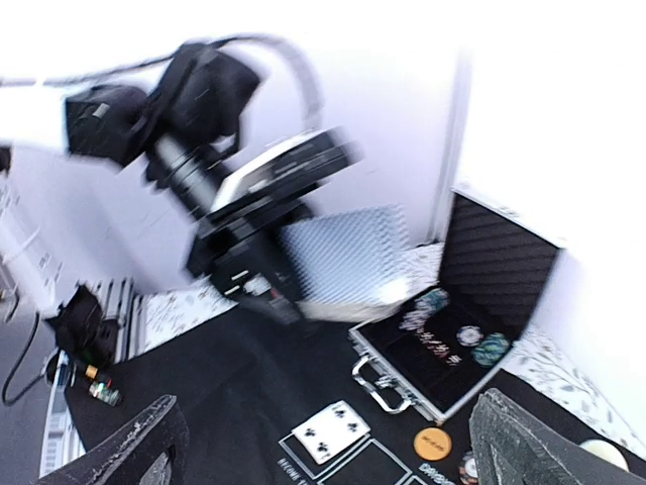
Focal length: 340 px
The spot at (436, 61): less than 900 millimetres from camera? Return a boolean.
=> True
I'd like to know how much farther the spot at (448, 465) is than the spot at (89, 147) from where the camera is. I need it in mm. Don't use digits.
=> One hundred thirty-nine millimetres.
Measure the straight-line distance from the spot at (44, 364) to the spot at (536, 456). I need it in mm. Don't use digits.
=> Six hundred seventy-seven millimetres.
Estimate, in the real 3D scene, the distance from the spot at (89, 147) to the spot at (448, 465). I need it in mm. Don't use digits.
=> Five hundred twenty-seven millimetres.
